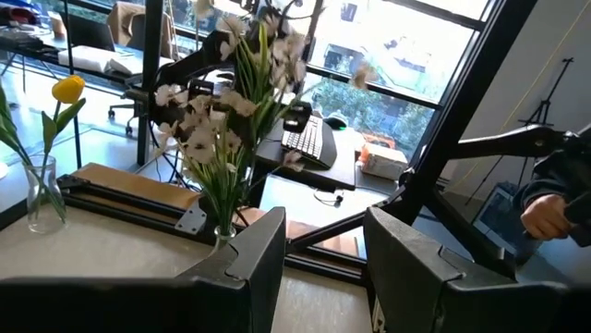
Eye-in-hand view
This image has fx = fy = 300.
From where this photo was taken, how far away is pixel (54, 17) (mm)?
About 2025 mm
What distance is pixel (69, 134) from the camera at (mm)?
About 2361 mm
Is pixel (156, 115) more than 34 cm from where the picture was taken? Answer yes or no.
Yes
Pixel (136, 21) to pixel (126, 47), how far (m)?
About 0.381 m
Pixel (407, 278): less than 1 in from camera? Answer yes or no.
No
